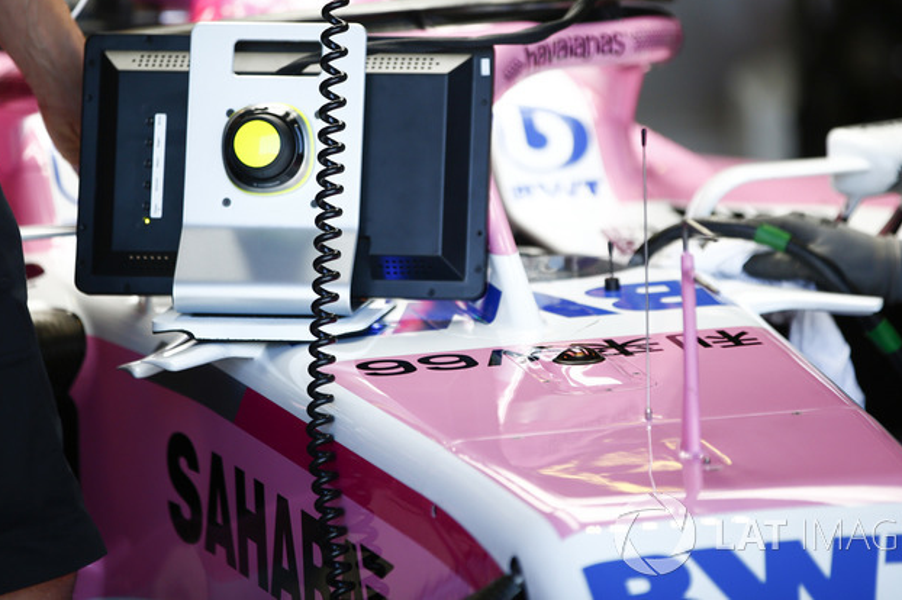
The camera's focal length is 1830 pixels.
Looking through the camera, the black glove located at (843,252) is about 2.12 metres away.
Looking through the camera, the white device housing located at (274,222) is about 1.78 metres away.
The actual distance between the white device housing located at (274,222) and the black glove located at (843,252) is close to 0.73 metres.
The white device housing located at (274,222) is approximately 0.17 metres in width.
